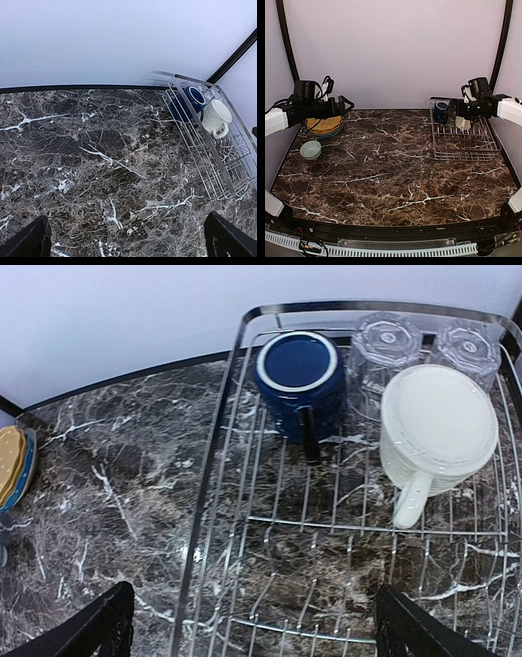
true distance the cream ribbed mug at pixel (439,424) to the dark navy mug at pixel (297,367) (cm): 12.6
3D dist the spot at pixel (425,512) to the spot at pixel (352,548) (cm): 8.8
the cream ribbed mug at pixel (439,424) distance to camera (cm): 17.6
